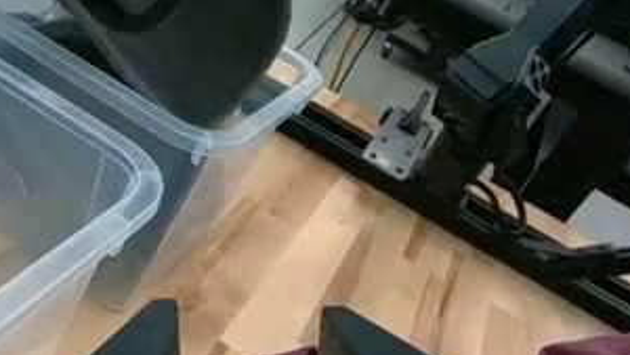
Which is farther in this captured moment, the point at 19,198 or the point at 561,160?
the point at 561,160

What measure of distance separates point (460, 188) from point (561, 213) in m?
0.417

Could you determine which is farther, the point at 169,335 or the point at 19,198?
the point at 19,198

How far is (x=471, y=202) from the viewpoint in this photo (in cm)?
77.5

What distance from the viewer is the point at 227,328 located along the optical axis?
1.552ft

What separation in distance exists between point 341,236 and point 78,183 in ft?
1.134

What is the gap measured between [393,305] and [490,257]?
19.3 cm

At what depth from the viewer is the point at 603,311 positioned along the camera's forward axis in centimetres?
73.7

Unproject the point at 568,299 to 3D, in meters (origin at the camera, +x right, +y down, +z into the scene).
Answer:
(0.254, 0.126, 0.742)

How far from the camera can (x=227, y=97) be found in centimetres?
39.5

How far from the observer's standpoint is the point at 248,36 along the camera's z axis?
389mm

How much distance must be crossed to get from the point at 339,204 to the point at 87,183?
0.389m

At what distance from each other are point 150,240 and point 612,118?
2.595ft

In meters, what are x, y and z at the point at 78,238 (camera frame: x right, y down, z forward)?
(-0.090, 0.023, 0.248)

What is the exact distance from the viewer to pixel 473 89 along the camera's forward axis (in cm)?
66.3

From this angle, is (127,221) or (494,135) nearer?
(127,221)

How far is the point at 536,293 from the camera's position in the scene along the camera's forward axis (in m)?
0.725

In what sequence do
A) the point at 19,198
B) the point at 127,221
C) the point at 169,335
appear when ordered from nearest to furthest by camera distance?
the point at 169,335, the point at 127,221, the point at 19,198

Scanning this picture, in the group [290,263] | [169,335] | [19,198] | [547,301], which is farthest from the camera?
[547,301]

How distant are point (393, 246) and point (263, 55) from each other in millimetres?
322

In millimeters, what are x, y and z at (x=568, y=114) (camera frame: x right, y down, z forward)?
(344, -86, 1024)

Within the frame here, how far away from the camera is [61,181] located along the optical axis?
339 mm

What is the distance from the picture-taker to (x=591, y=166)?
3.415 ft
